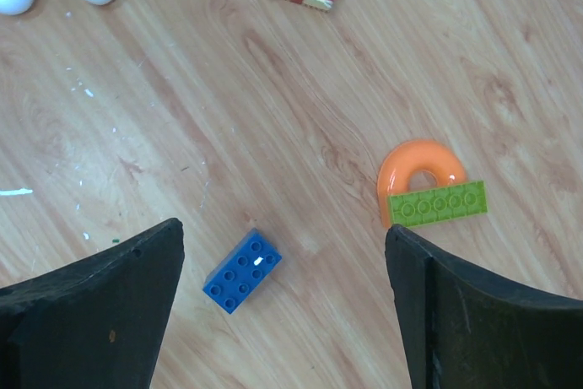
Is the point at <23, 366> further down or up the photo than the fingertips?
Down.
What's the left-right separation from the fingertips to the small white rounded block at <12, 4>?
23.0 cm to the left.
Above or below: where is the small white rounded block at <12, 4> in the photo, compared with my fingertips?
Above.
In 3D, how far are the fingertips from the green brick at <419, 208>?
22.1 cm.
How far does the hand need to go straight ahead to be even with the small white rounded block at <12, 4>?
21.9 cm.
